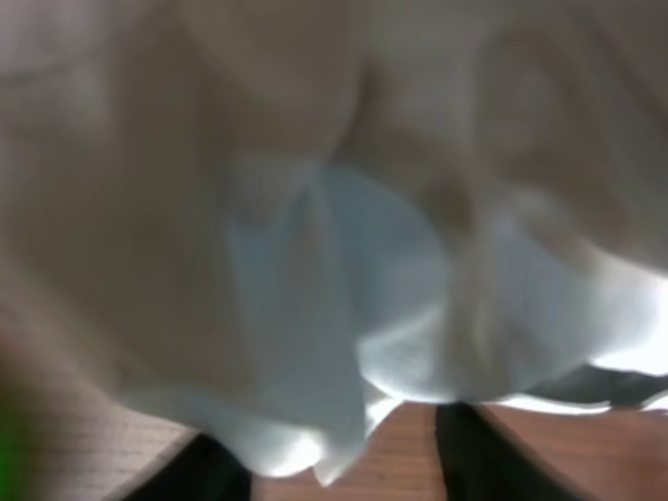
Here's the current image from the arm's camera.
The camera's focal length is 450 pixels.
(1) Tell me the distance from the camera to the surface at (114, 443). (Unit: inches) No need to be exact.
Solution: 4 in
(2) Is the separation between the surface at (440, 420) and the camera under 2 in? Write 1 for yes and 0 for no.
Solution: 0
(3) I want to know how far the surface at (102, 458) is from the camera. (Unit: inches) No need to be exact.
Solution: 4 in
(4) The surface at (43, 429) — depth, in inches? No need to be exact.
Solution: 4 in
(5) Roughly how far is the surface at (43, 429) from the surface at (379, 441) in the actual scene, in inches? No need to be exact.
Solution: 3 in
